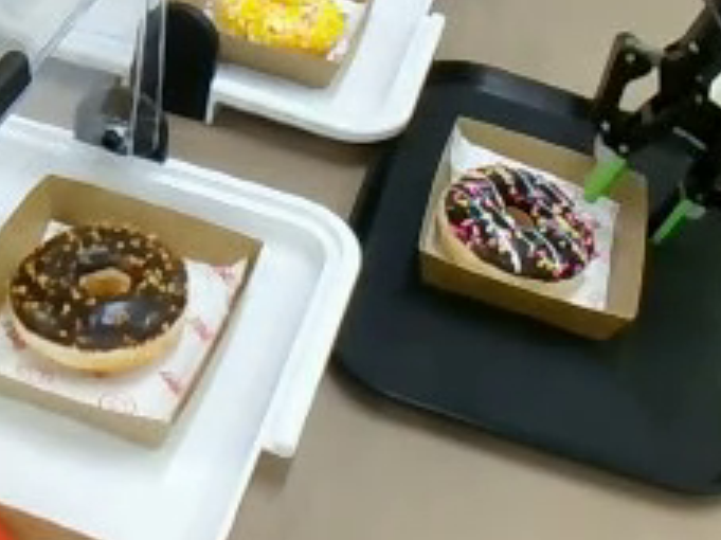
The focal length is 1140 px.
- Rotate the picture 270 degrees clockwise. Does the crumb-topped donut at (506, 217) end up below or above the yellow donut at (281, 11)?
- above
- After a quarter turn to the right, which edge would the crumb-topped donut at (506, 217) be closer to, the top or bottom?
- bottom
